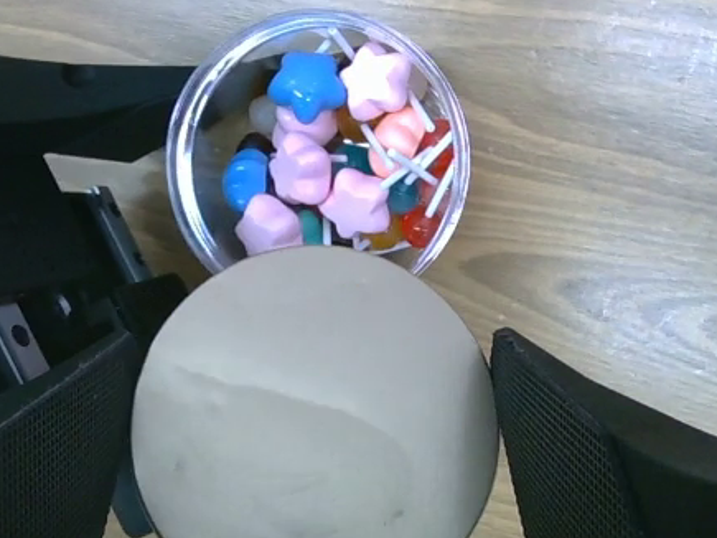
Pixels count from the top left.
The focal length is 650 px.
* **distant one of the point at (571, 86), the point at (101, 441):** point at (571, 86)
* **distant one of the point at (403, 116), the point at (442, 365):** point at (403, 116)
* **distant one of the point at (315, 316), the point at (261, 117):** point at (261, 117)
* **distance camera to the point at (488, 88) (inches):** 8.7
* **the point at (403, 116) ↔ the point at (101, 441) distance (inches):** 4.9
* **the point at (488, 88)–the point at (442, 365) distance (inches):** 4.8
